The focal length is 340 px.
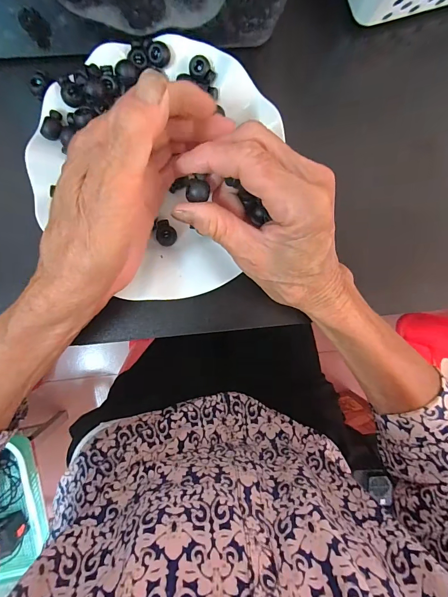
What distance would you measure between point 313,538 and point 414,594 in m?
0.074

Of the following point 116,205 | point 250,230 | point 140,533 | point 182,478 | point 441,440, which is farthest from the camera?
point 182,478

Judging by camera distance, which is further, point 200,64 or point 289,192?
point 200,64

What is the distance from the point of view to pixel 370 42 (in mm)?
291

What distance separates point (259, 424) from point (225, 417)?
0.039 m

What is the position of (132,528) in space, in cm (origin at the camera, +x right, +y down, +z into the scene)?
(-6.4, 16.2, 23.9)

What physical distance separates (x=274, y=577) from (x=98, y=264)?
209mm

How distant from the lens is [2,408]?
0.709 feet

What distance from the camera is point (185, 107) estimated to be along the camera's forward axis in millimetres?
189

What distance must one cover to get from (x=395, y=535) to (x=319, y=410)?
0.182m

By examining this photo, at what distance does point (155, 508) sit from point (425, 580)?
0.188 meters

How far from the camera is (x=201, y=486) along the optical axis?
269 millimetres

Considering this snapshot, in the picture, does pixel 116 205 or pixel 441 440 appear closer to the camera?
pixel 116 205

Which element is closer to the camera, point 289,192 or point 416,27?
point 289,192

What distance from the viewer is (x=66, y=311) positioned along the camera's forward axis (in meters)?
0.180

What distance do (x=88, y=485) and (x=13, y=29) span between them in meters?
0.384

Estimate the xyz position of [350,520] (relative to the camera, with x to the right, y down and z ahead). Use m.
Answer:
(0.105, 0.184, 0.282)

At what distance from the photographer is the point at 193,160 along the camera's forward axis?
0.603ft

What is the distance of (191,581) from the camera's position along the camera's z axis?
0.635ft

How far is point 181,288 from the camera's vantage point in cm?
25.6

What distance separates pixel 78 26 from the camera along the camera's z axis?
0.236 metres

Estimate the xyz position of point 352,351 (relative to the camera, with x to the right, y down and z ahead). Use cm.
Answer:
(9.5, 3.9, 25.0)

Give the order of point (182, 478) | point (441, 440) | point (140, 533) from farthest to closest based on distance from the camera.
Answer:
point (182, 478)
point (441, 440)
point (140, 533)
